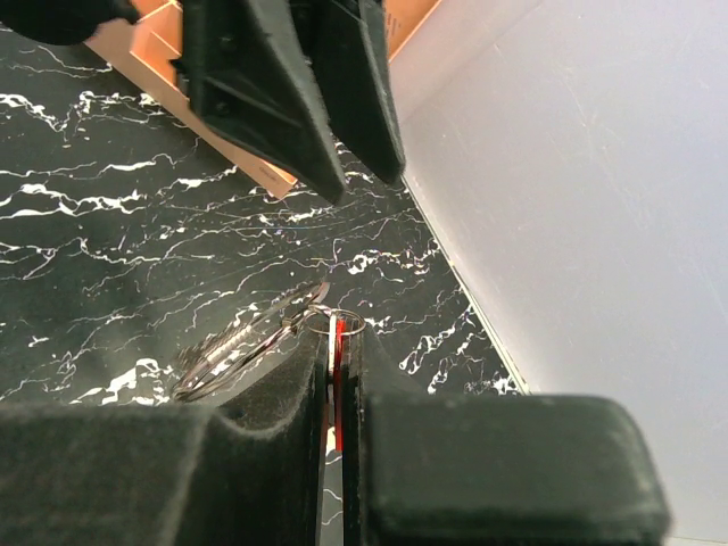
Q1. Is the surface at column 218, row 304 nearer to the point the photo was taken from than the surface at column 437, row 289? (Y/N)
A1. Y

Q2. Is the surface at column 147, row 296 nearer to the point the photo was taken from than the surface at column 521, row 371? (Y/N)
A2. Y

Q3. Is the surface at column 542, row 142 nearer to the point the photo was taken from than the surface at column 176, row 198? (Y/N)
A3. N

